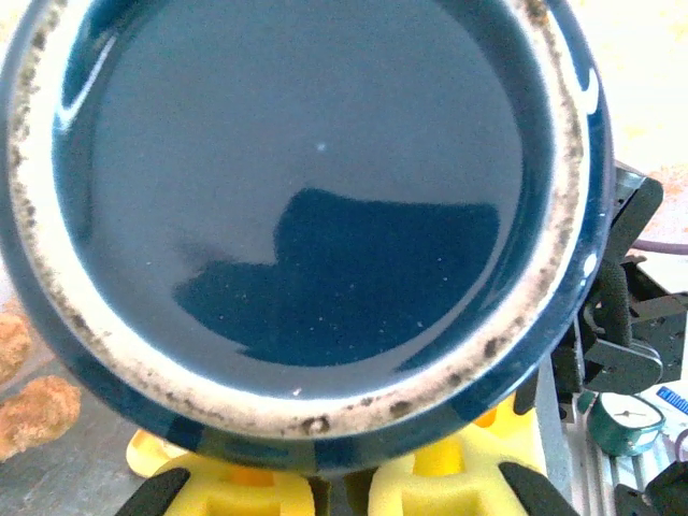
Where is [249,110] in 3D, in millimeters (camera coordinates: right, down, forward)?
(-13, -21, 61)

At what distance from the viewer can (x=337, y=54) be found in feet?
0.194

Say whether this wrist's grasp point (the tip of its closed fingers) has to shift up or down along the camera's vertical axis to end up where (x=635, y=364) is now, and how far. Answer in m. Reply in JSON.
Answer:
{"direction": "down", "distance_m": 0.025}

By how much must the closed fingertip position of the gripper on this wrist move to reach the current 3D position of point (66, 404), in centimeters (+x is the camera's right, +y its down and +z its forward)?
(-28.1, 11.5, 33.7)

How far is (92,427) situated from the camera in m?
0.513

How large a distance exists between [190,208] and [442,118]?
37 mm

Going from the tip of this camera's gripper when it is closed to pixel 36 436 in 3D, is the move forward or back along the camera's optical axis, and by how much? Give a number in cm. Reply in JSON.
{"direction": "forward", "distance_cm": 32.6}

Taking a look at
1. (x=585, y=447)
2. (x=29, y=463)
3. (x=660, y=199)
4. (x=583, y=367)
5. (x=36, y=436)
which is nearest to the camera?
(x=583, y=367)

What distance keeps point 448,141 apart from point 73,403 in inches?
19.96

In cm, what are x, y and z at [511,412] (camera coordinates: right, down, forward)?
(5.0, 4.4, 12.2)

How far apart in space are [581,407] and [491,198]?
2.335 ft

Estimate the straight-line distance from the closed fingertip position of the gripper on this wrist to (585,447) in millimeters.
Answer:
650

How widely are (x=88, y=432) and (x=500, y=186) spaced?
59.6 centimetres

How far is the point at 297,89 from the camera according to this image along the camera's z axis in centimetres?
6.0

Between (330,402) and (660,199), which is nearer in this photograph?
(330,402)

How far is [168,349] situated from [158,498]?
20mm

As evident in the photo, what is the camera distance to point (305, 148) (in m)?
0.060

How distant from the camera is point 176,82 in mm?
61

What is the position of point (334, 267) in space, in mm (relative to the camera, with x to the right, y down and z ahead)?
(-1, 1, 59)

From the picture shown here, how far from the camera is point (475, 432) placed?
0.072m

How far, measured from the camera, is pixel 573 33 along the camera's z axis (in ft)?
0.169

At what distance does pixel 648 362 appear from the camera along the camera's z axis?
23.6cm

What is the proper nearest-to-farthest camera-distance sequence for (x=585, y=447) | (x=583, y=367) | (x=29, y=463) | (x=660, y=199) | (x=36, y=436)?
(x=583, y=367), (x=660, y=199), (x=36, y=436), (x=29, y=463), (x=585, y=447)

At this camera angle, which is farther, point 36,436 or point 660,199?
point 36,436

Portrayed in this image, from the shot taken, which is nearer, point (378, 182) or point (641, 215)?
point (378, 182)

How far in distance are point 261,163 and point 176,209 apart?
14mm

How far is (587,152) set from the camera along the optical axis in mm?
52
